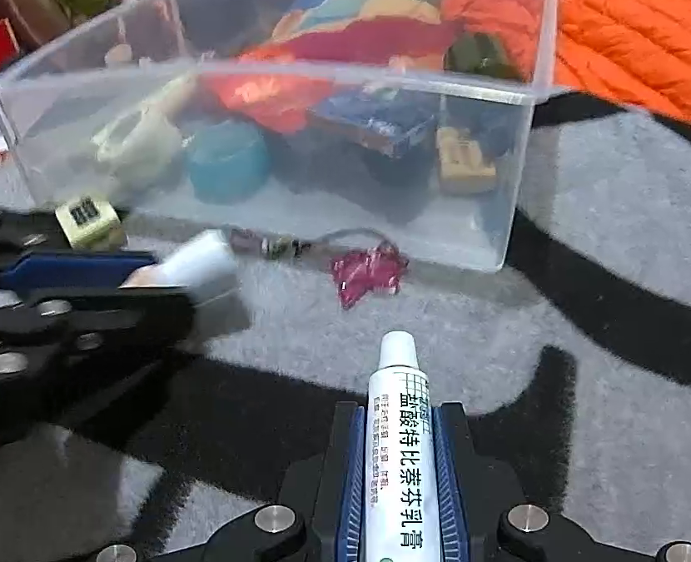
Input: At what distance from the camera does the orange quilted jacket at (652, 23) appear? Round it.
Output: Roughly 39 cm.
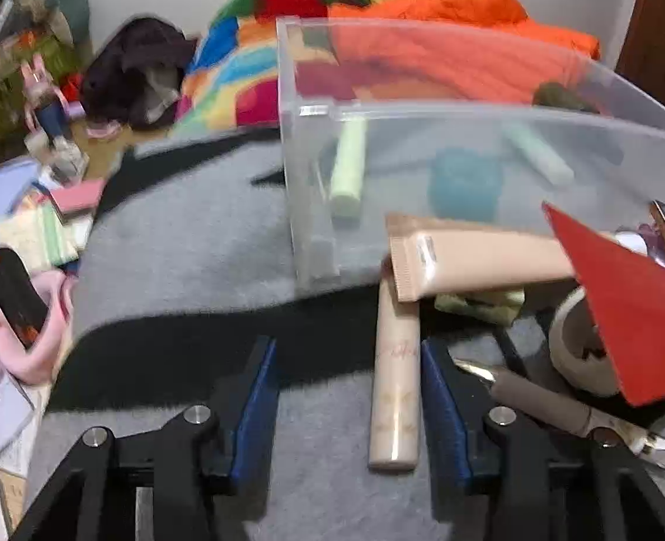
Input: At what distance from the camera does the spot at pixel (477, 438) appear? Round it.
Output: Roughly 7 cm.
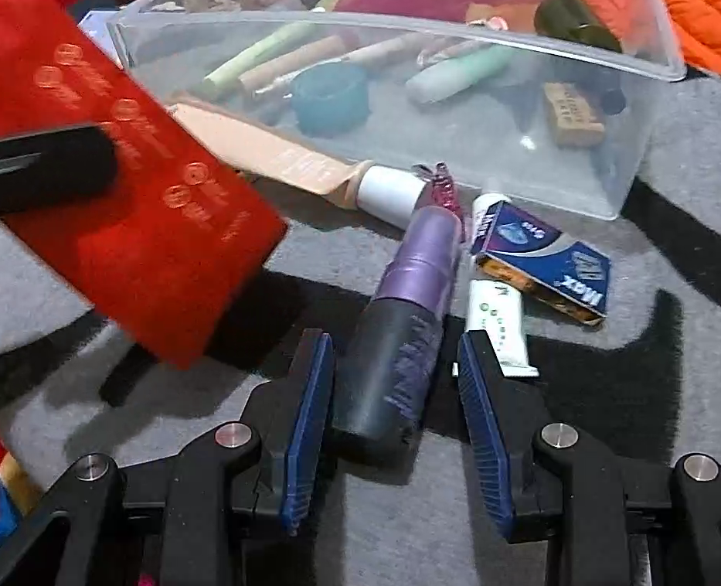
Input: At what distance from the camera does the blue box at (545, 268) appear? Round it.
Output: Roughly 15 cm.
